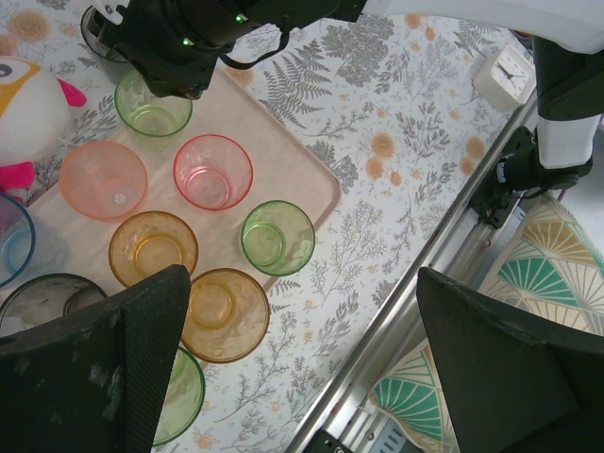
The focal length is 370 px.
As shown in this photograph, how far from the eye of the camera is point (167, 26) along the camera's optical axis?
27.4 centimetres

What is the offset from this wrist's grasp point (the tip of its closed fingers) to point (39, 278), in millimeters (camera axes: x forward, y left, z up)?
(141, 207, -22)

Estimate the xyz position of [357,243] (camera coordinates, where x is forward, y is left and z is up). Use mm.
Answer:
(534, -85, -24)

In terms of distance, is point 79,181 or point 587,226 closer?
point 79,181

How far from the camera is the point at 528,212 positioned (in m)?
0.57

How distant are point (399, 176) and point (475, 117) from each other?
19.7 cm

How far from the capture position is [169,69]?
12.27 inches

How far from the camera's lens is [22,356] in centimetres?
6.1

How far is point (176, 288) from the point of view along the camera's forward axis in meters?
0.13

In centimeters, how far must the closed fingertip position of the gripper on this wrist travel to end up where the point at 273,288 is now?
34.6

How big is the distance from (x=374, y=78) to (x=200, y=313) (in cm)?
43.6

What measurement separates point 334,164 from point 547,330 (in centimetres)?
47.2

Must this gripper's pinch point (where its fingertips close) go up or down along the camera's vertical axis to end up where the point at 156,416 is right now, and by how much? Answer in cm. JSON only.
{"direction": "down", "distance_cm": 4.1}

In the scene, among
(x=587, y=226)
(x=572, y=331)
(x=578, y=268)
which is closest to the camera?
(x=572, y=331)

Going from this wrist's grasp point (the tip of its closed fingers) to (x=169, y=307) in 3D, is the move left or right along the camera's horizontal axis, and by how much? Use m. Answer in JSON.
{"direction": "left", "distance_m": 0.046}

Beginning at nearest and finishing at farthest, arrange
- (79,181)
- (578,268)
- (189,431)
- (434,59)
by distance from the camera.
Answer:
1. (79,181)
2. (189,431)
3. (578,268)
4. (434,59)

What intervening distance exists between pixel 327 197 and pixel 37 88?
35.6 cm

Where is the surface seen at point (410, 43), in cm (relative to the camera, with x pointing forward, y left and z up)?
(61.3, -18.7, 30.7)

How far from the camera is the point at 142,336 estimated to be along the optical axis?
10.6cm

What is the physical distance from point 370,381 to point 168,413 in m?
0.30

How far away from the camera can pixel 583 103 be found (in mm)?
303

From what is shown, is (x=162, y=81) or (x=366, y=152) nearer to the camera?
(x=162, y=81)

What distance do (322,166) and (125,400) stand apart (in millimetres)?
457

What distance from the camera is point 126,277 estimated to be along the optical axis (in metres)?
0.38

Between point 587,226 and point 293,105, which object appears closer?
point 293,105

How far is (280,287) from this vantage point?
0.49 meters

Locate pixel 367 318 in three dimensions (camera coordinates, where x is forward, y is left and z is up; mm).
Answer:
(523, -98, -129)
